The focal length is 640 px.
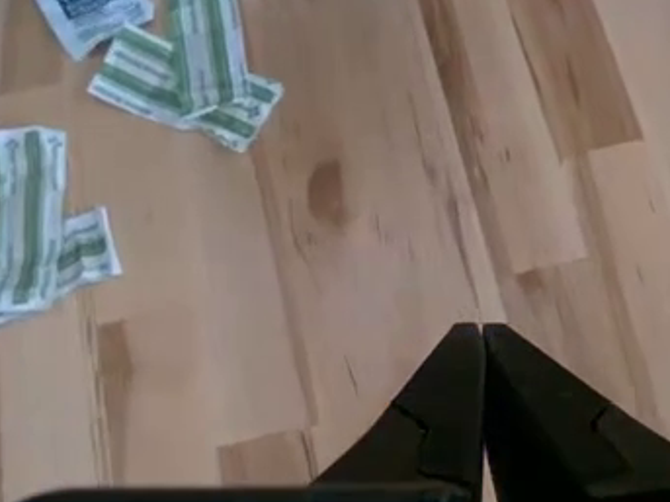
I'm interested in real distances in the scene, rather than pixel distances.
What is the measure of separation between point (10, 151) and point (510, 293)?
0.810 feet

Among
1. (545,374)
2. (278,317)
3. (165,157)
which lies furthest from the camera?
(165,157)

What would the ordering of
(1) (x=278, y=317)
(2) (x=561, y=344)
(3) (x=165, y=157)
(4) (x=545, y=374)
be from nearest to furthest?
(4) (x=545, y=374), (2) (x=561, y=344), (1) (x=278, y=317), (3) (x=165, y=157)

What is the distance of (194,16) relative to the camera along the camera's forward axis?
13.16 inches

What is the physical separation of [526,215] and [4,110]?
0.259 meters

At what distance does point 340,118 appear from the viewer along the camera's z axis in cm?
31.0

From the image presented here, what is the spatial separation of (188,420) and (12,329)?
0.091m

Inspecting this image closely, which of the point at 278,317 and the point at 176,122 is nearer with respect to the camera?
the point at 278,317

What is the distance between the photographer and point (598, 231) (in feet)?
0.915

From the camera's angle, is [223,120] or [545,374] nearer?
[545,374]

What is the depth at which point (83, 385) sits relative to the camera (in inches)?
11.50

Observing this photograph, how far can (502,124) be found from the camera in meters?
0.299

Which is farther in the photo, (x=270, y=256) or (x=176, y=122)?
(x=176, y=122)

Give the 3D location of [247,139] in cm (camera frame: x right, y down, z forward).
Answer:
(-4.1, -5.3, 31.3)

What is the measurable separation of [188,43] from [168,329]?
14.3 centimetres

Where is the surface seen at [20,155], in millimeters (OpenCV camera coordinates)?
(-149, -46, 325)

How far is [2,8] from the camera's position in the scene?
351 millimetres

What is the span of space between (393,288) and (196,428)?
10.3 cm

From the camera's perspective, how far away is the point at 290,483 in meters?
0.270

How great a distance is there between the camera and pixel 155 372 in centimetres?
29.0

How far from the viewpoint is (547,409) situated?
2.80 inches

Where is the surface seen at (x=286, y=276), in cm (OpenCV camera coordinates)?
(-2.1, 1.1, 29.3)

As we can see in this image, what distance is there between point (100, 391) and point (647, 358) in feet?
0.780
